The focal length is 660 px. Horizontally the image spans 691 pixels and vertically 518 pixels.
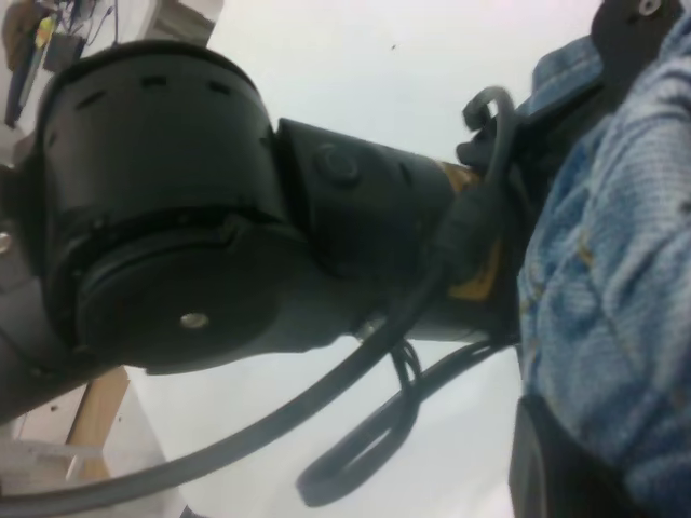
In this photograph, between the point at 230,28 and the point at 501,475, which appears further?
the point at 230,28

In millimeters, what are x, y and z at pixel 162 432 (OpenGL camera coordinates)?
(-193, -182, -719)

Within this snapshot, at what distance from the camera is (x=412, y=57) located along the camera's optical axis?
52.5 cm

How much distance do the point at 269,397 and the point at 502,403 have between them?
243 mm

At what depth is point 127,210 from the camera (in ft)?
0.524

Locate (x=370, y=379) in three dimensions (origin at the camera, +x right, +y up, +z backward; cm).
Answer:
(2.2, -8.2, -47.1)

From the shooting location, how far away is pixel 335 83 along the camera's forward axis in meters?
0.605

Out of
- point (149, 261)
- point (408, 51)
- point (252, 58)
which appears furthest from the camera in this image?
point (252, 58)

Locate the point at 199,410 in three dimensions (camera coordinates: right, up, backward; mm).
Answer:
(-141, -146, -660)

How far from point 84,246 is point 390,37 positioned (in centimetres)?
45.0

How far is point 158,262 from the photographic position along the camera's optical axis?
0.161m

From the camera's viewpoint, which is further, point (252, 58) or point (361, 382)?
point (252, 58)

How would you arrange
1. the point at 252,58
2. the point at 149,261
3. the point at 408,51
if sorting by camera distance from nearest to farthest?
the point at 149,261 < the point at 408,51 < the point at 252,58

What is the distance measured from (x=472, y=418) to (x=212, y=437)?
1.037 feet

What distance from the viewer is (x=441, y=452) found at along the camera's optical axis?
1.332ft

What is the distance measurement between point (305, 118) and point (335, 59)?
0.061 metres

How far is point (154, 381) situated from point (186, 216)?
64.5 cm

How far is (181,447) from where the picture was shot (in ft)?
2.206

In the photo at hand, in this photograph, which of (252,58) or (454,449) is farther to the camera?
(252,58)

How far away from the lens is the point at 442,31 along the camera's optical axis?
19.93 inches

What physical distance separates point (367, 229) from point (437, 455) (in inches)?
9.86

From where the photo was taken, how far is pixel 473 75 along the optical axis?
0.466 metres

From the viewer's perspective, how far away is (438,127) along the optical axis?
479 mm
